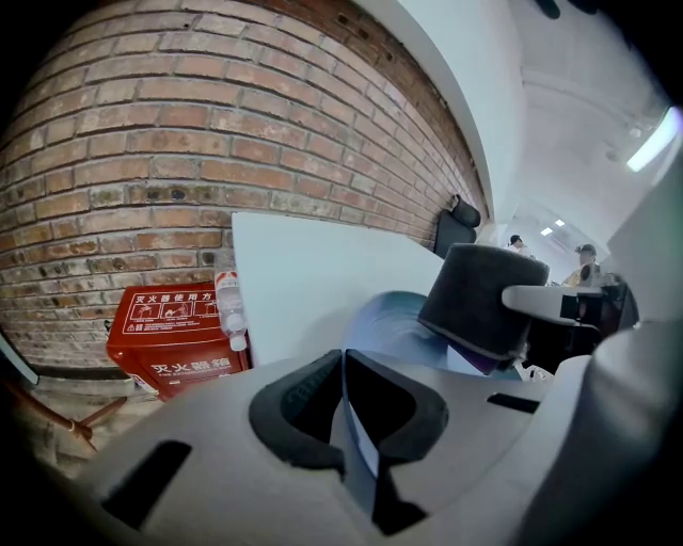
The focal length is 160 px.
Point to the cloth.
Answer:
(479,300)

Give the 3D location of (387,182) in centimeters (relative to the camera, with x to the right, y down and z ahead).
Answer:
(18.6, -36.2, 59.2)

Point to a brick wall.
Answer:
(161,138)

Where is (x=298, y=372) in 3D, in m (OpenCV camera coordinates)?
(-0.023, 0.052, 0.074)

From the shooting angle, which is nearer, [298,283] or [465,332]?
[465,332]

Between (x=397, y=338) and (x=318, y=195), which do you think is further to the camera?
(x=318, y=195)

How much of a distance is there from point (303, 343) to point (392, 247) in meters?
0.490

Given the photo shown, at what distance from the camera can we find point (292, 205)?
1.457ft

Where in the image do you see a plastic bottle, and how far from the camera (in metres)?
(231, 308), 0.272 metres

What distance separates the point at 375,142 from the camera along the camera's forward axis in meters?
0.457

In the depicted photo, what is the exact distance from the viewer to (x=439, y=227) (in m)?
0.958

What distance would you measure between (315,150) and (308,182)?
0.304ft

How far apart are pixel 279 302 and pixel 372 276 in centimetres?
19.7

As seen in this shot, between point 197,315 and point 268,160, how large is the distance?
1.393 ft

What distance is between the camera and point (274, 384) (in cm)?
6.4

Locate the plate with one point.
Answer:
(390,320)

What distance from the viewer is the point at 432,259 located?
638 millimetres

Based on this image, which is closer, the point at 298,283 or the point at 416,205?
the point at 298,283

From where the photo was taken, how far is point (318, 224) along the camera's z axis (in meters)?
0.487

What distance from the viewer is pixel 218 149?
0.256 m

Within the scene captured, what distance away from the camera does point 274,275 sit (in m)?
0.214
